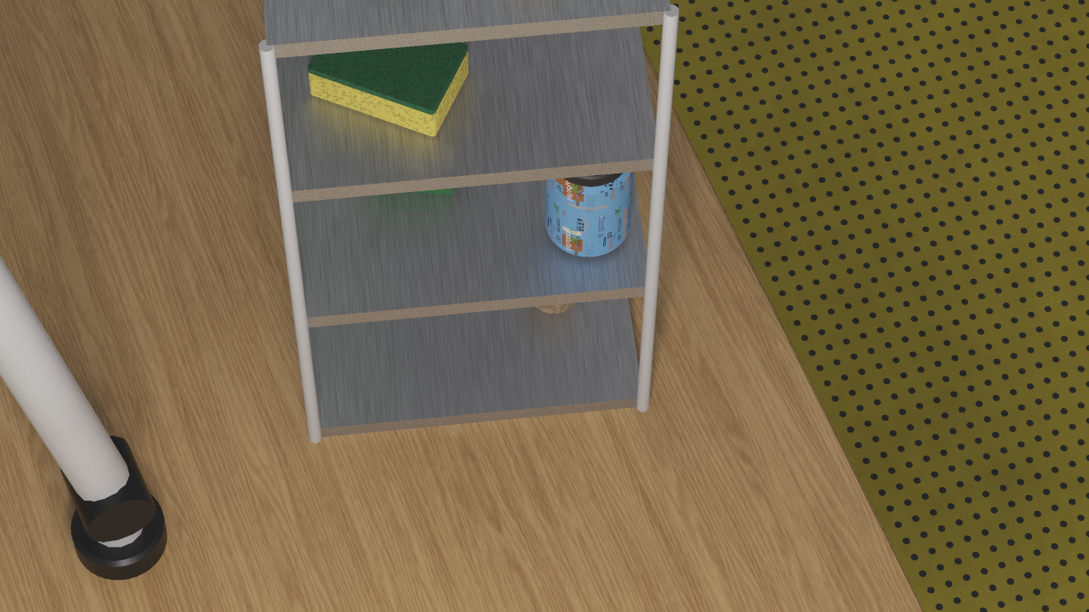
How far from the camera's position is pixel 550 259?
100.69 inches

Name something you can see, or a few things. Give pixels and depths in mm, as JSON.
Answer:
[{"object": "sponge", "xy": [394, 82], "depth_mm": 2366}]

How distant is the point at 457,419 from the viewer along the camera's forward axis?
2708 mm

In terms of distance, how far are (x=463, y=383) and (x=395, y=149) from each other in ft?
1.307

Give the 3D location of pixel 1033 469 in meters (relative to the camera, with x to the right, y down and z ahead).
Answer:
(0.591, 0.198, 3.535)

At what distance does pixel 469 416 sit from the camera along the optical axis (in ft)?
8.880

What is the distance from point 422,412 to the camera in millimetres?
2703

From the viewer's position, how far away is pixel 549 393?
2715 mm

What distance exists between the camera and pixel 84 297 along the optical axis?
2.785 m

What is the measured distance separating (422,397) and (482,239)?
21.1cm

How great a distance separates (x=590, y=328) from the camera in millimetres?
2752

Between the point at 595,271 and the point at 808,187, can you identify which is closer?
the point at 595,271

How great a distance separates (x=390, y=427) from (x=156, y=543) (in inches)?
9.67

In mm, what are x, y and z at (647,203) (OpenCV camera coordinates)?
(101, -100, 2845)

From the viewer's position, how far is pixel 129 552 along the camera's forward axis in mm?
2606

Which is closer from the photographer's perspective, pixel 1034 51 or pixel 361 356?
pixel 361 356

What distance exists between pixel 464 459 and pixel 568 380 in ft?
0.403

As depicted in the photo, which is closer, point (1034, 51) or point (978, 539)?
point (978, 539)
